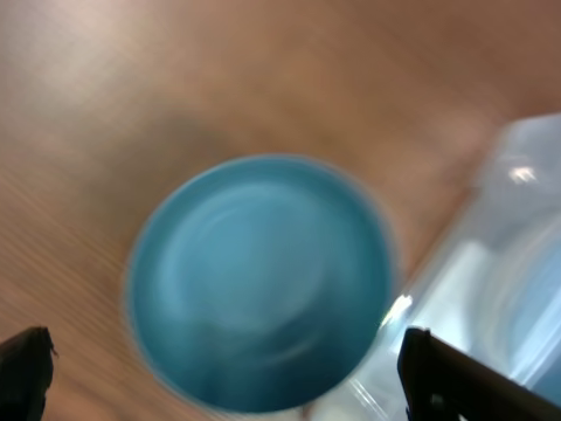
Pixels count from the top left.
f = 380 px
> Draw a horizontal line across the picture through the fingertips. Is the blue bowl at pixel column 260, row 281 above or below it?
above
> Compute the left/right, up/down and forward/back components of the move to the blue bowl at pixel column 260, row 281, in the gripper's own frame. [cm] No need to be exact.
3 centimetres to the right, then 12 centimetres down, then 19 centimetres forward
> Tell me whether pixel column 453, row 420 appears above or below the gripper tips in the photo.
below
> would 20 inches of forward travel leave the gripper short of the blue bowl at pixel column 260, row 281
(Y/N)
N
